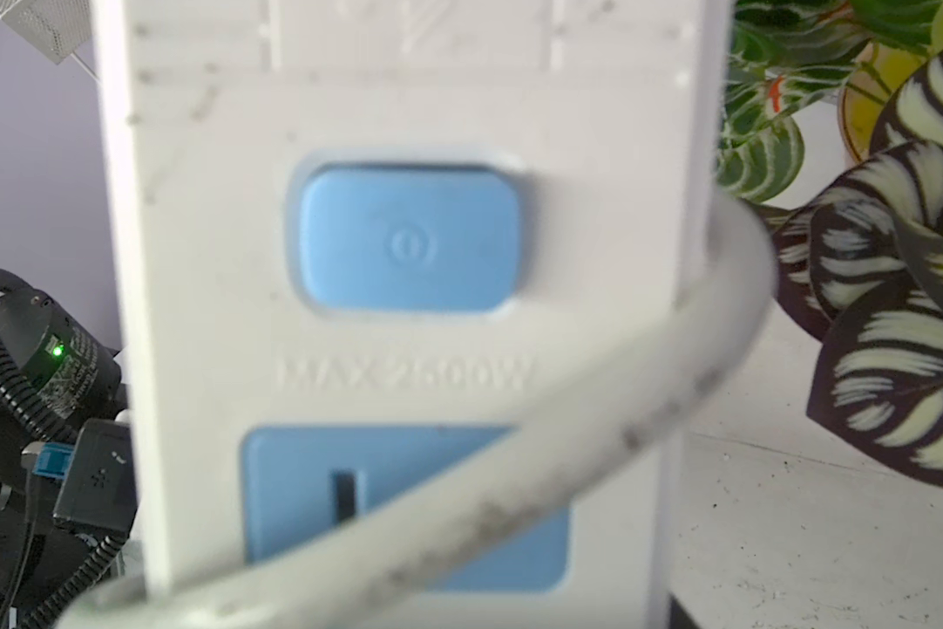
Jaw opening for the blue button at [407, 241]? 1.3 cm
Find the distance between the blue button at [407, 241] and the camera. 5.4 cm
